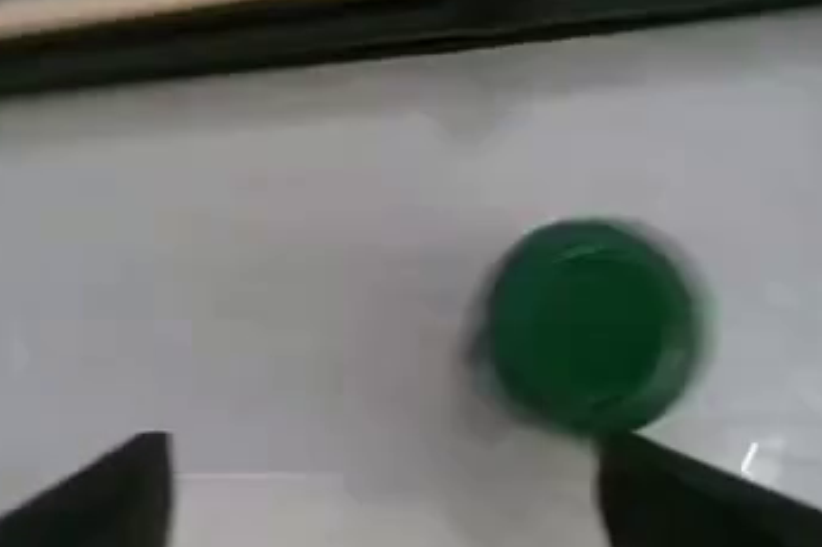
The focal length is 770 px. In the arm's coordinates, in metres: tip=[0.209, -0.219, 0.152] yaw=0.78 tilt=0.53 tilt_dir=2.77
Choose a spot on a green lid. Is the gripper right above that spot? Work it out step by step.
Green lid: at (593, 327)
Going straight down, the gripper lands at: (456, 440)
Offset right in the image ~ 0.033 m
Offset up in the image ~ 0.025 m
Image right, in the arm's axes = (cos(yaw), sin(yaw)) = (cos(0.78), sin(0.78)) = (0.711, 0.703)
Image up, in the arm's axes = (-sin(yaw), cos(yaw)) = (-0.703, 0.711)
Move = offset right * image right + offset up * image up = 0.033 * (0.711, 0.703) + 0.025 * (-0.703, 0.711) = (0.006, 0.041) m
Goal = tip + move = (0.209, -0.219) + (0.006, 0.041) = (0.215, -0.178) m
Length of the move = sqrt(0.006**2 + 0.041**2) = 0.041 m
Lined up (within 0.02 m)? 0.041 >= 0.02, so no
